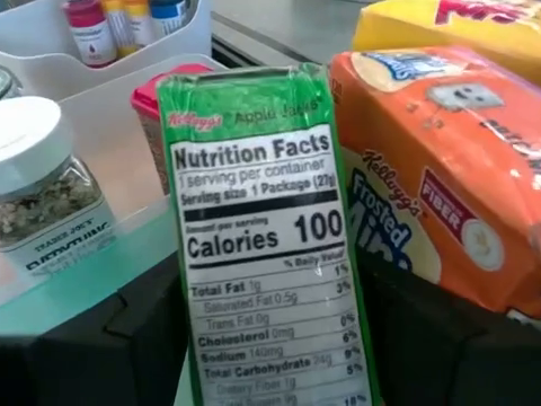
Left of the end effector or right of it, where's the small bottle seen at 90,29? Left.
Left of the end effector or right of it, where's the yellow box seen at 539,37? Right.
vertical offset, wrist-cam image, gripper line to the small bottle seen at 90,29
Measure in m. 0.09 m up.
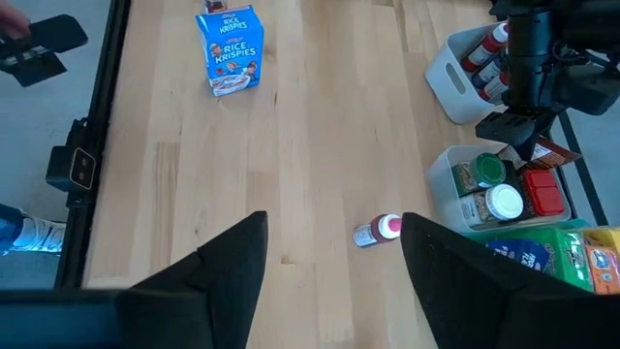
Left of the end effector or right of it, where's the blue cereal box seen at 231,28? Left.
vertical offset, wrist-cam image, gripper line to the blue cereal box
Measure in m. 0.09 m up.
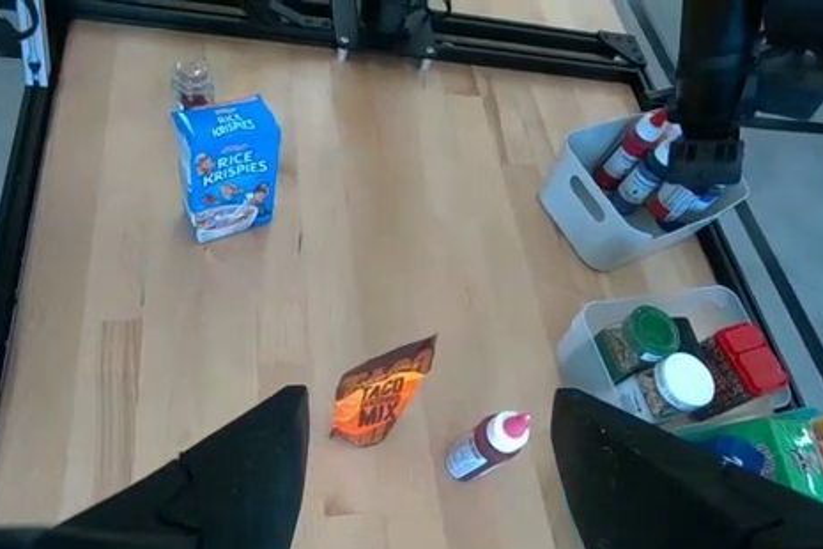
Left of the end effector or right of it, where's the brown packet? Left.
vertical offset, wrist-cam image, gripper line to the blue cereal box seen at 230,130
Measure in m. 0.03 m up.
